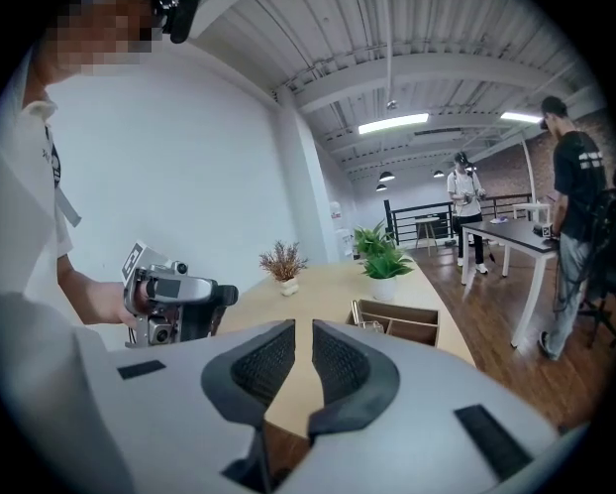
Tell me the distance from the viewpoint to the surface at (401, 137). Give it in m. 3.16 m
How far does the camera sit from the surface at (189, 134)? Give it in m. 0.61 m
I want to know how far the surface at (275, 130) is from the camera. Give it in m. 1.50 m
Tell me which of the surface at (274, 210) and the surface at (231, 281) is more distant from the lens. the surface at (274, 210)
Relative to the camera, is the surface at (363, 167) nearer than the surface at (183, 141)? Answer yes or no. no
how far away is the surface at (231, 281) from the surface at (274, 210)
Give it in m. 0.77 m
What distance separates the surface at (275, 130) from the surface at (363, 167)? Give it in m. 4.33 m
